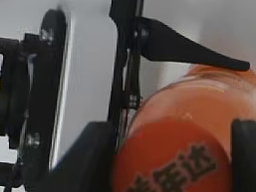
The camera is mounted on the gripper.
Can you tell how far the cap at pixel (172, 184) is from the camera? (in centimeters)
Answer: 10.8 centimeters.
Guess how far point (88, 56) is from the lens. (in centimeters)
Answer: I'd estimate 21.3 centimeters.
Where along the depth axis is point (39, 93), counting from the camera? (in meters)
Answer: Point (39, 93) sits about 0.219 meters away.
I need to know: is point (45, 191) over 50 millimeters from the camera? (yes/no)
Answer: yes
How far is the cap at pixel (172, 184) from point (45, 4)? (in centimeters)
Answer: Estimated: 30.2 centimeters.
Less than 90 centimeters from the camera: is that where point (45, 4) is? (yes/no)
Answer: yes
